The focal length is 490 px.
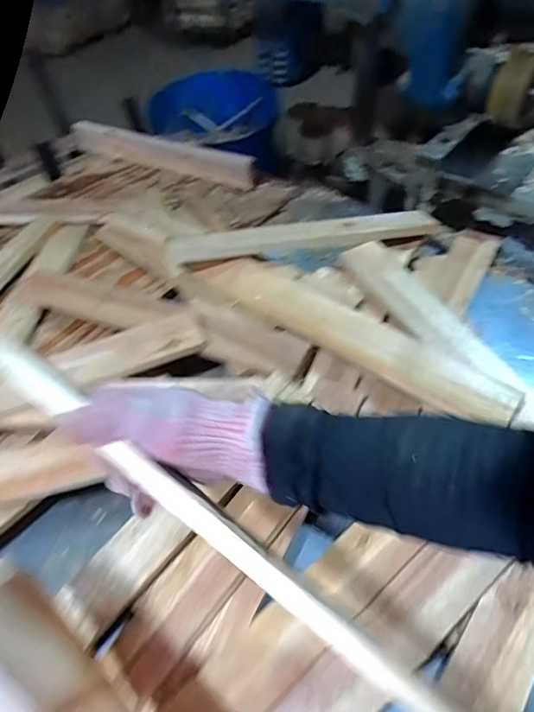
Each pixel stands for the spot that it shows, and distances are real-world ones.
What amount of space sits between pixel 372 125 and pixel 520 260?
0.480 metres

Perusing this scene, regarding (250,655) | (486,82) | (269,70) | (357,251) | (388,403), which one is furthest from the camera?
(269,70)

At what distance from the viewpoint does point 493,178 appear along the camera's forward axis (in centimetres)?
75.8

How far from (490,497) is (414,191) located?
710 mm

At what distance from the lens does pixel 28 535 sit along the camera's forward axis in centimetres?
56.5

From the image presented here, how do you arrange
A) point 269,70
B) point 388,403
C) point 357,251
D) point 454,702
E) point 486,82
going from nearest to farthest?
point 454,702
point 388,403
point 357,251
point 486,82
point 269,70

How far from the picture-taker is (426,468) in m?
0.290

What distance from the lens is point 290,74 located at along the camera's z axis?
1040 millimetres

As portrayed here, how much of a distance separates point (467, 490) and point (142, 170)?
1.028 metres

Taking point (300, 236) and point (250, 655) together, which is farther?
point (300, 236)

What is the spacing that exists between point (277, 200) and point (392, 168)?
22.1cm

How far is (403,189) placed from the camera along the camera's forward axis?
2.908ft

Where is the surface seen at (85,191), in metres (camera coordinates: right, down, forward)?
(-0.377, -0.341, 1.008)

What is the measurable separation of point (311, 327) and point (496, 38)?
3.134 ft

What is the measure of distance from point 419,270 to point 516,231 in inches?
6.14

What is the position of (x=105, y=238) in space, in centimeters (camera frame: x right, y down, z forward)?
(-28.6, -20.9, 86.3)

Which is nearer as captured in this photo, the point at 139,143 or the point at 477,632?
the point at 477,632

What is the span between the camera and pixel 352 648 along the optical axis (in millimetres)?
288

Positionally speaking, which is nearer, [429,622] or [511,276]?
[429,622]

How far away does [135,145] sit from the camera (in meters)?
1.091

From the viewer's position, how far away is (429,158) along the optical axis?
77.9 centimetres

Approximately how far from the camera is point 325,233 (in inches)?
28.50

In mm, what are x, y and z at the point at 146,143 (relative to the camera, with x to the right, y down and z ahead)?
(-267, -471, 1076)
